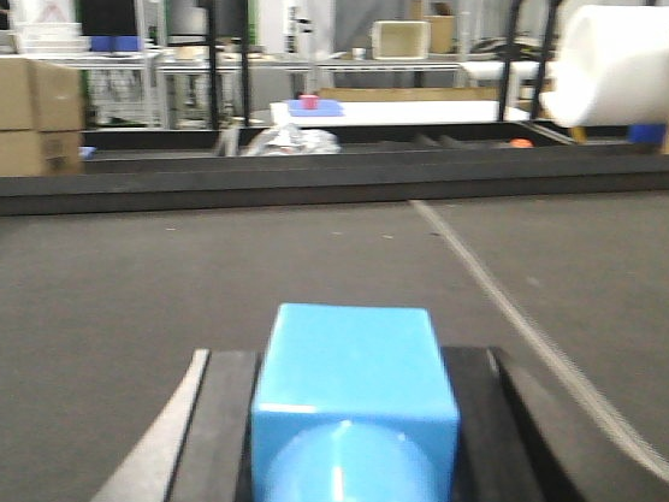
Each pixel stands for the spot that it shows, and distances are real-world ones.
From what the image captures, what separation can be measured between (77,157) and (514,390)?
4.358ft

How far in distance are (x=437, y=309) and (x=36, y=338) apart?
1.616 ft

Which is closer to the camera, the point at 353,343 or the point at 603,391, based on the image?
the point at 353,343

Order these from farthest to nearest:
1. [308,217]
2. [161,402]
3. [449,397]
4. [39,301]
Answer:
[308,217] > [39,301] > [161,402] > [449,397]

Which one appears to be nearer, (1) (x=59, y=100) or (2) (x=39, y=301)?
(2) (x=39, y=301)

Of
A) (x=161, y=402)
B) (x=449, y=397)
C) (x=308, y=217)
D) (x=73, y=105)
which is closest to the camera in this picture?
(x=449, y=397)

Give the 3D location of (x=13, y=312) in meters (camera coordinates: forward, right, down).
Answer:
(0.780, -0.411, 0.078)

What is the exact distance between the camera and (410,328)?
10.5 centimetres

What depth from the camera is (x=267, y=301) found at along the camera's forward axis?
0.801m

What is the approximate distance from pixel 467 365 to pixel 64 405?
58.8 centimetres

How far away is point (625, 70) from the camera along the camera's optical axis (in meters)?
1.457

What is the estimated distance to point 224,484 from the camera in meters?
0.081

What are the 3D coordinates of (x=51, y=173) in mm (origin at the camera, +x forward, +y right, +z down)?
(1164, -547, -150)

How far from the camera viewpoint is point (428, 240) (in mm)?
1018

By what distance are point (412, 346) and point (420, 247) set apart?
0.895 meters

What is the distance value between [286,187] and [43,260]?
0.449 meters

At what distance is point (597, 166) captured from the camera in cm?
127.0

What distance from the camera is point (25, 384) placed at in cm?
63.3

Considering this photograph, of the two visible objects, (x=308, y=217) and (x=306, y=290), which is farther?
(x=308, y=217)

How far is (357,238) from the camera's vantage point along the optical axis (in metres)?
1.017

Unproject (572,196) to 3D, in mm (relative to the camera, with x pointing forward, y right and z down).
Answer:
(1247, 501, -115)

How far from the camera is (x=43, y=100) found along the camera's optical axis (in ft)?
3.678

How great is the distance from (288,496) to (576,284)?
0.865 metres
